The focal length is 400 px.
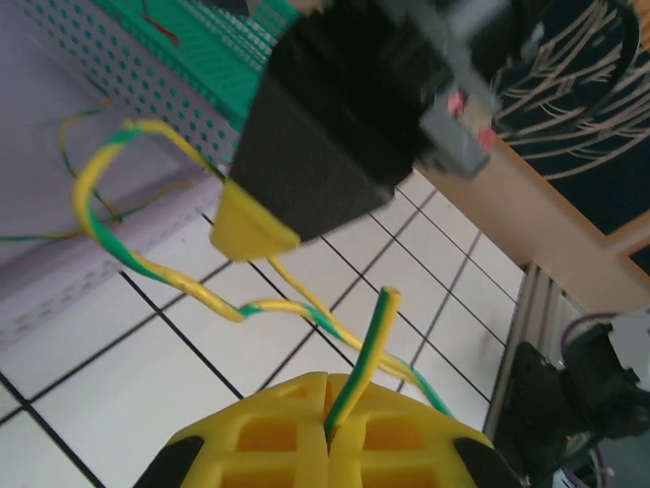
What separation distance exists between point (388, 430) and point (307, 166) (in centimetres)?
8.5

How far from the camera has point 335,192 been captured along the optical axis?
0.439ft

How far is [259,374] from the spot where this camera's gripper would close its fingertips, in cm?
24.8

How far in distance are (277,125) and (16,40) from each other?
423 millimetres

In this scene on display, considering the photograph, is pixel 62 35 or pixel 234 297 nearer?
pixel 234 297

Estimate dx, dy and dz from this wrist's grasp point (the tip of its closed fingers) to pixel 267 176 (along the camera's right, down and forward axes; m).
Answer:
(-0.020, -0.057, 0.038)

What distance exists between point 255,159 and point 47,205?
26.8cm

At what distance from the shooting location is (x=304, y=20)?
0.398ft

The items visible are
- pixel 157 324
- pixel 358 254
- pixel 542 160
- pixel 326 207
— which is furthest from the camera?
pixel 542 160

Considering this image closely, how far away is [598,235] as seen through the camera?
0.632 meters

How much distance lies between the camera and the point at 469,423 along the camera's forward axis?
1.346 feet

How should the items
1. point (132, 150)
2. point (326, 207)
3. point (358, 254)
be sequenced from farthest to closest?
point (358, 254) > point (132, 150) > point (326, 207)

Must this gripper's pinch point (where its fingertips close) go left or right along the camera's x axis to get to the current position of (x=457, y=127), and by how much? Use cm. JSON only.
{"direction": "right", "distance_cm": 3.6}

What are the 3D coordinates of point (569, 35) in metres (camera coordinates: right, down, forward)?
(0.338, -0.289, 0.545)

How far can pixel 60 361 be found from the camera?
0.857ft

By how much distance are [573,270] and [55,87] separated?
0.766 m

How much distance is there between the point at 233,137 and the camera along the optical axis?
36.3cm

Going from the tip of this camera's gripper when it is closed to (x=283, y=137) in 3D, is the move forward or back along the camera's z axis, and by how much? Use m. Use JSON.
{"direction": "forward", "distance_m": 0.034}

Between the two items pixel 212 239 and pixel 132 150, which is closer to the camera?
pixel 212 239

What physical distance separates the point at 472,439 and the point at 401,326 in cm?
38.7

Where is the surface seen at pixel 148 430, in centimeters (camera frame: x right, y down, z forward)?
(-11.6, 12.2, 26.4)

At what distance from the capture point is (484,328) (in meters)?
0.516

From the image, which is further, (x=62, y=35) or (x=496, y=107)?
(x=62, y=35)

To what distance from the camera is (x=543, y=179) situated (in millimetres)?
638

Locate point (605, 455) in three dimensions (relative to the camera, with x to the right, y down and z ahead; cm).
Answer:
(34.6, 25.6, 48.7)

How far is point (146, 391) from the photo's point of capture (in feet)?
0.909

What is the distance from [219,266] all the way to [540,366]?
423mm
